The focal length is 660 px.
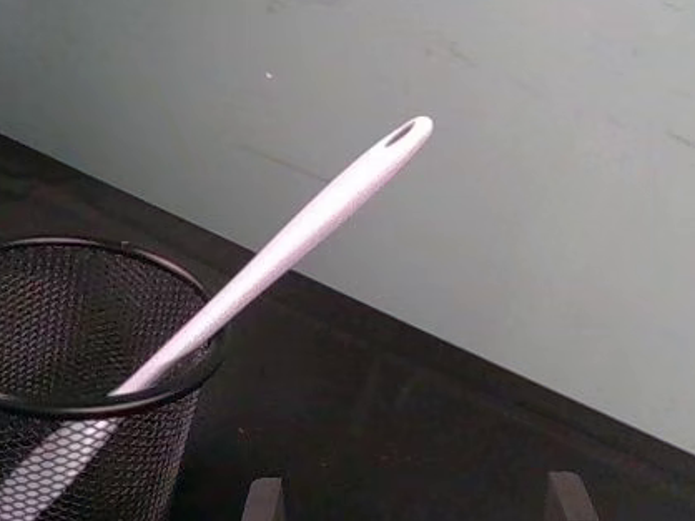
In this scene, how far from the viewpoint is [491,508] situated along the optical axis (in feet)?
1.035

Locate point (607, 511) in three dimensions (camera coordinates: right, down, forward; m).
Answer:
(0.135, 0.131, 0.335)

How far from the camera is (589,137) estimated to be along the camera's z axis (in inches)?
25.44

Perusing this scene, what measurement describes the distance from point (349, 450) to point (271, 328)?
0.094m

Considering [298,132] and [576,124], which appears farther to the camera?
[298,132]

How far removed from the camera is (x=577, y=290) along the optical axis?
0.707 m

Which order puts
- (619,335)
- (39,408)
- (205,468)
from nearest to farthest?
(39,408)
(205,468)
(619,335)

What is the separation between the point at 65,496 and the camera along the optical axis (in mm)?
195

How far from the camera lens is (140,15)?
0.760 metres

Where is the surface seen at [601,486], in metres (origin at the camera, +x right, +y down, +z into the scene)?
(0.137, 0.123, 0.350)

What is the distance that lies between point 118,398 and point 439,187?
0.569 metres

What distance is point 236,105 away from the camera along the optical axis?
2.493ft

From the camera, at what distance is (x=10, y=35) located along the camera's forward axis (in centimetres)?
83.0

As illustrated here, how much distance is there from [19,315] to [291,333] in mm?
174

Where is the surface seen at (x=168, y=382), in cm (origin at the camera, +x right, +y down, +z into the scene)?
(-5.2, 3.6, 19.4)

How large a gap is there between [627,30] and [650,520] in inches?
17.75

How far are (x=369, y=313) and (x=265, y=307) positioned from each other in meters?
0.069

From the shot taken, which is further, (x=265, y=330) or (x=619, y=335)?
(x=619, y=335)

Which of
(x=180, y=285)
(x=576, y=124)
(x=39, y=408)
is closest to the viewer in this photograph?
(x=39, y=408)

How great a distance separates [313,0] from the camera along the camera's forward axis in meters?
0.689

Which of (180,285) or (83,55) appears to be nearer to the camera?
(180,285)

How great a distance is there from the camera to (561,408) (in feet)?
1.320
